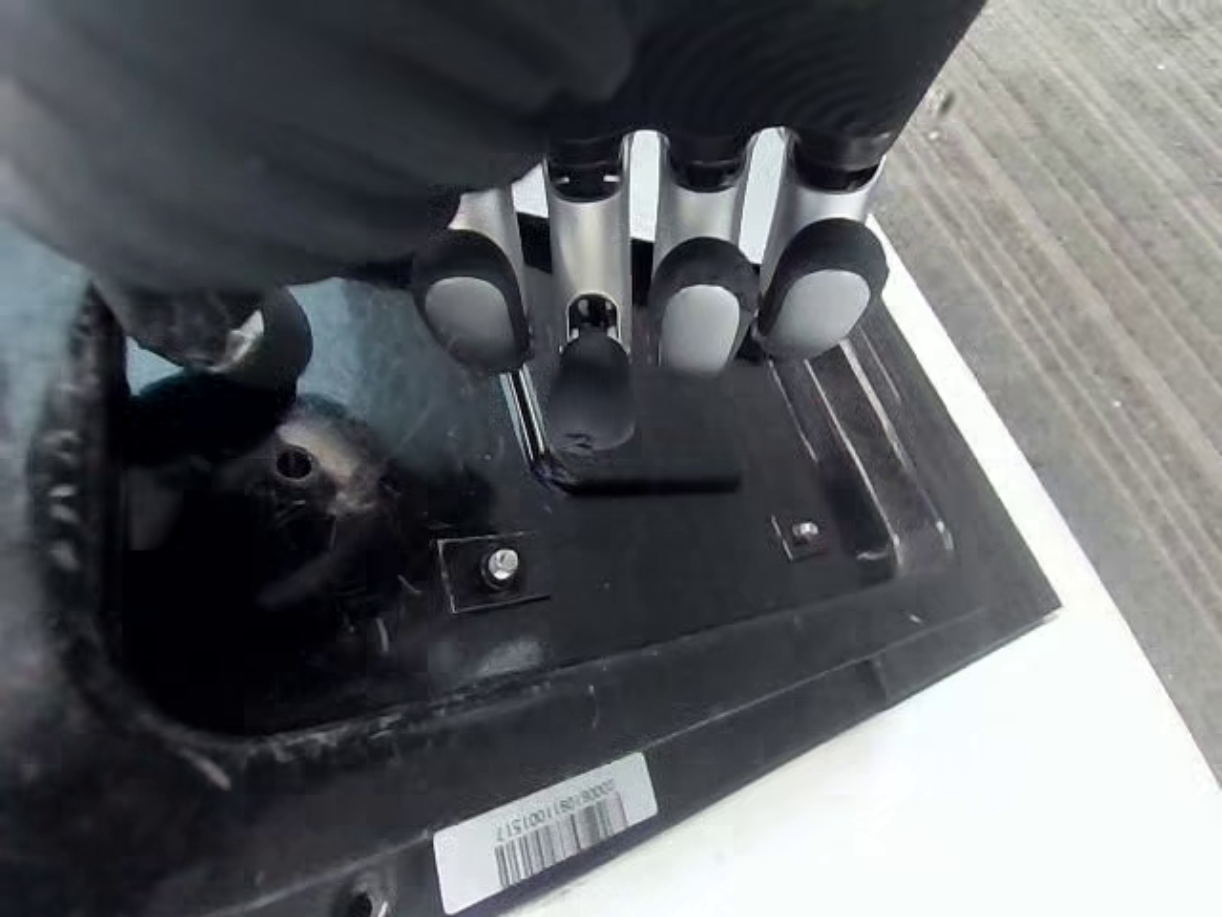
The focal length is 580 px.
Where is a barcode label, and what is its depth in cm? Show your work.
Location: (545, 835)
Endpoints: (438, 876), (654, 789)
Apparent size = √((654 − 438)² + (876 − 789)²) = 233 px
Actual size ≈ 4.7 cm
Distance = focal length × actual size ÷ apparent size = 580 × 4.7 ÷ 233 = 11.7 cm
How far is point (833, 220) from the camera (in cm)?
10.1
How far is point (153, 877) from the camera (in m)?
0.070
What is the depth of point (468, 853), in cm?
10.0
